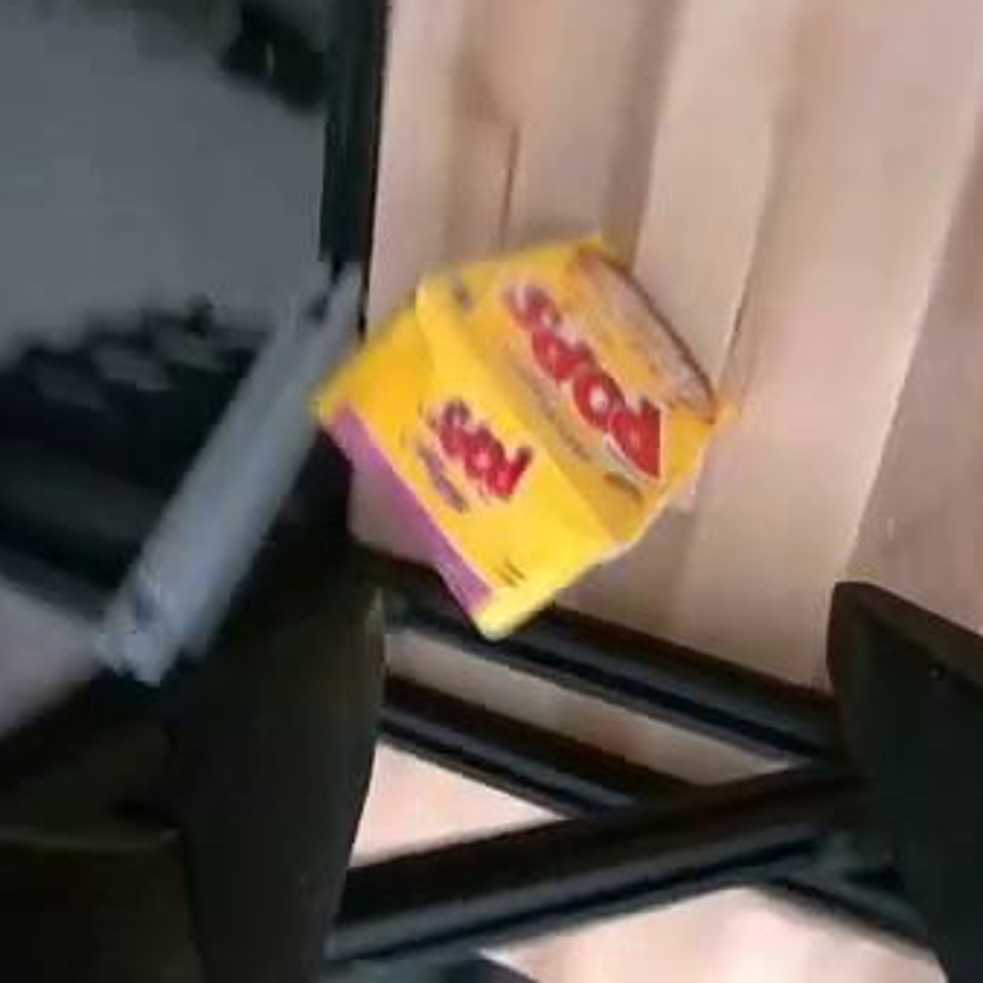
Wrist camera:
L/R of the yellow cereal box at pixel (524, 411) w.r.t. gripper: Left
